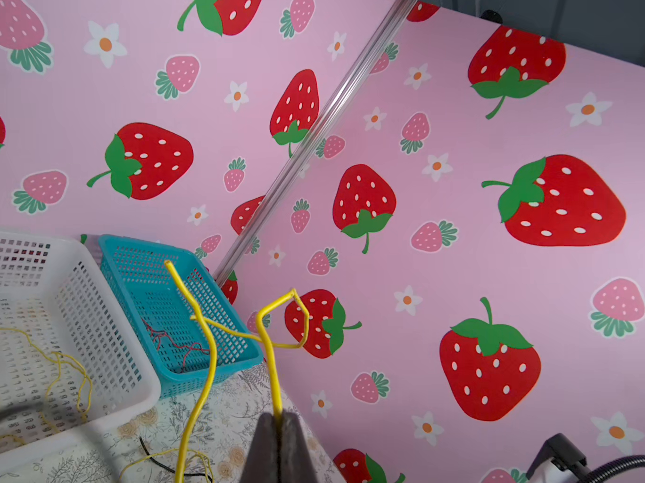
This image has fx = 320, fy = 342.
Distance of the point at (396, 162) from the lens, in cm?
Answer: Roughly 83.1 cm
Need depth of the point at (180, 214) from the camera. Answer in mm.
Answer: Roughly 776 mm
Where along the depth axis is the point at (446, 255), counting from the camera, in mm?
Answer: Roughly 747 mm
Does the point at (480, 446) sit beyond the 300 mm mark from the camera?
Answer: Yep
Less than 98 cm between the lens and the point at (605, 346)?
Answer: Yep
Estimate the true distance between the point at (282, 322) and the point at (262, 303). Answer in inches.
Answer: Roughly 3.5 in
